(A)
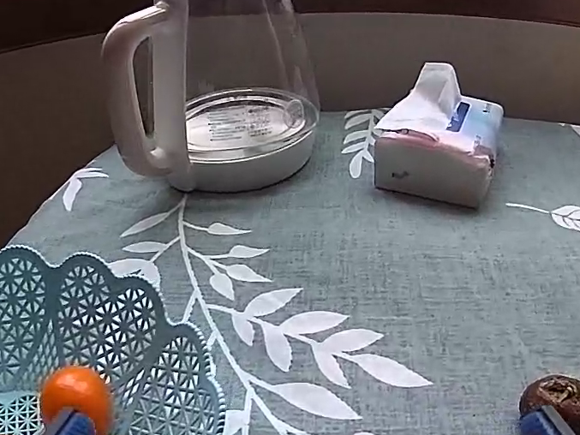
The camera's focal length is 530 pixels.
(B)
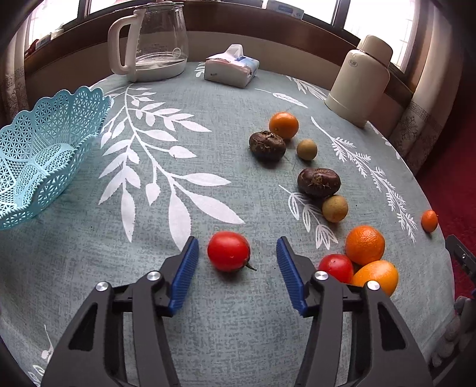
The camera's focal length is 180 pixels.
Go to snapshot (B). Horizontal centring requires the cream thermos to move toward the left.
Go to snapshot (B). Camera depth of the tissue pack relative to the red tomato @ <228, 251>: farther.
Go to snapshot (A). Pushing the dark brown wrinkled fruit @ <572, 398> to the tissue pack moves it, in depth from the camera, farther
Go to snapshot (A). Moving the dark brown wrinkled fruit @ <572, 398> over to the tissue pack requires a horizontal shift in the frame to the left.
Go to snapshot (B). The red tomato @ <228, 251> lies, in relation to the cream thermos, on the left side of it in the image.
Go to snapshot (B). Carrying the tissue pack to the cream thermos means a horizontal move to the right in the frame.
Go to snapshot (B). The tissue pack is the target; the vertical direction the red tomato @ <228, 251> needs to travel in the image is up.
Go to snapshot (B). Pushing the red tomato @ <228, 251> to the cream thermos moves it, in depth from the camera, farther
